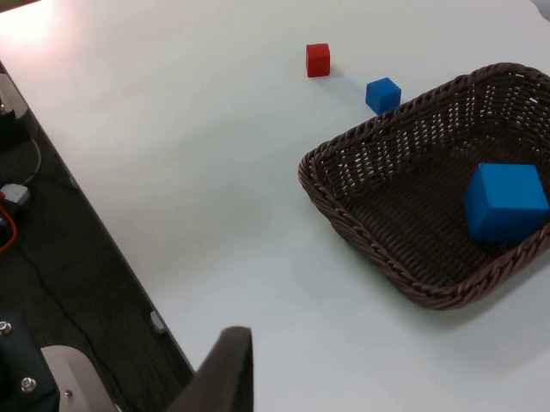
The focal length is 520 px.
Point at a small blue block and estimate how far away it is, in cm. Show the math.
Location: (382, 99)
Endpoints: (366, 102), (400, 88)
Size in pixels = √((400 − 366)² + (102 − 88)²) = 37 px
Real size ≈ 4.2 cm
Distance from the camera = focal length × real size ÷ size in pixels = 520 × 4.2 ÷ 37 = 59.0 cm
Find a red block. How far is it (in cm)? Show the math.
Location: (318, 53)
Endpoints: (317, 44), (317, 75)
Size in pixels = 75 − 44 = 31 px
Real size ≈ 3.8 cm
Distance from the camera = focal length × real size ÷ size in pixels = 520 × 3.8 ÷ 31 = 63.7 cm
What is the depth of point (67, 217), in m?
1.606
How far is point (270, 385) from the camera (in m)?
0.401
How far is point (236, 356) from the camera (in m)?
0.099
